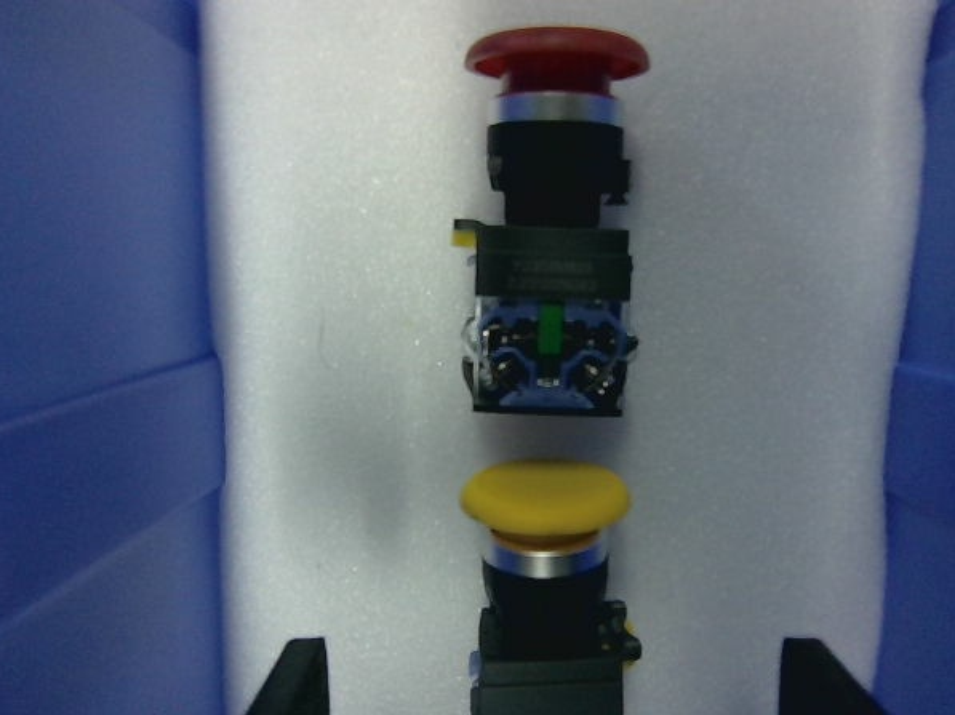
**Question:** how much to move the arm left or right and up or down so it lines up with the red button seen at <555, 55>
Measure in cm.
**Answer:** Go 0.2 cm left and 12.3 cm up.

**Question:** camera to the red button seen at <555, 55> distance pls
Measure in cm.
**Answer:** That's 14.3 cm.

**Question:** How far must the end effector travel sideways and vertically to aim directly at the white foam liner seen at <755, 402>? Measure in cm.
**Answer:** Move the gripper 5.1 cm right and 5.0 cm up.

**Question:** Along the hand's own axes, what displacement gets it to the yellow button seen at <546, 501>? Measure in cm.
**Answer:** The hand-frame displacement from the fingertips to the yellow button seen at <546, 501> is 0.3 cm left, 3.2 cm up and 0.7 cm forward.

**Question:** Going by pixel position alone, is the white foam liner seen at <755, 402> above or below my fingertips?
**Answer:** In the photo, the white foam liner seen at <755, 402> is above the fingertips.

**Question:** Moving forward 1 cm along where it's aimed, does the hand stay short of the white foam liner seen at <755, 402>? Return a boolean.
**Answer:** true

